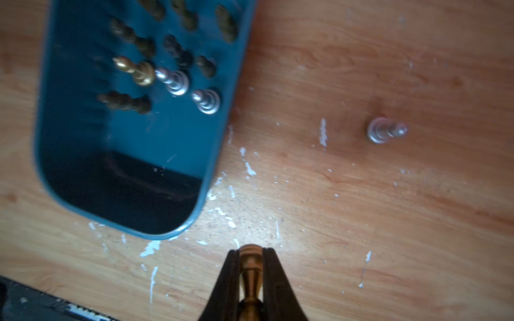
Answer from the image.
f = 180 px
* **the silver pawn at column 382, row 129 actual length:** 32 mm.
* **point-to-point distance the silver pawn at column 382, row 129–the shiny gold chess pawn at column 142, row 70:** 256 mm.
